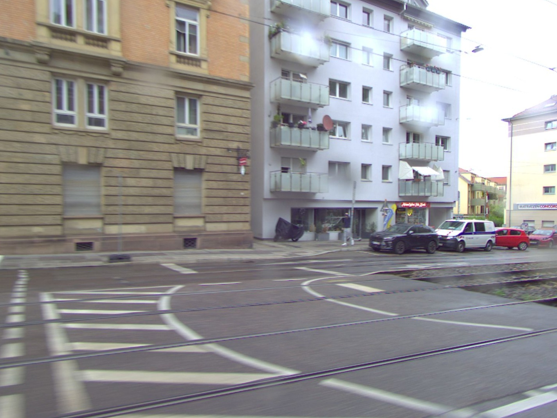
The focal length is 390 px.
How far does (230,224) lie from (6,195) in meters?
9.23

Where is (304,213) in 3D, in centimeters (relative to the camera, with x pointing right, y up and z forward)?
(177, -29, 2673)

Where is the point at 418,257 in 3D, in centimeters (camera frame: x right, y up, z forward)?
(607, -202, 1696)

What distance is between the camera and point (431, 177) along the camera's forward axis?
100 feet

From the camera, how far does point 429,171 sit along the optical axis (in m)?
31.3

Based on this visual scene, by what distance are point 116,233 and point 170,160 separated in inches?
152

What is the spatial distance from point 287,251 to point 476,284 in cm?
912

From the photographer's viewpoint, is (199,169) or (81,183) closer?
(81,183)

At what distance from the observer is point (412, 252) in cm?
2060

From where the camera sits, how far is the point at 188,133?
18000mm

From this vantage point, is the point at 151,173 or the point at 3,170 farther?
the point at 151,173

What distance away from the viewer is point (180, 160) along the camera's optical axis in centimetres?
1755

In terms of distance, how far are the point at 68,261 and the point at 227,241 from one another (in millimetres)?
7425

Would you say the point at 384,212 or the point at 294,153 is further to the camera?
the point at 384,212

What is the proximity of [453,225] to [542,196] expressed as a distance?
119 ft

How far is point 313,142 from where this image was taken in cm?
2446

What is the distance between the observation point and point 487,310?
6888mm

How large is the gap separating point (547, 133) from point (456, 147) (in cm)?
2693

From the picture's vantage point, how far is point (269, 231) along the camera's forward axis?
965 inches

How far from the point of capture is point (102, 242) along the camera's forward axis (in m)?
15.7

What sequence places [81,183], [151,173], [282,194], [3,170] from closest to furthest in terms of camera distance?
[3,170]
[81,183]
[151,173]
[282,194]

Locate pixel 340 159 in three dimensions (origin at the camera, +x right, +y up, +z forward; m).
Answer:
(4.43, 3.40, 27.91)

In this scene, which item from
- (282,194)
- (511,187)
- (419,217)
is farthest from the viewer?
(511,187)
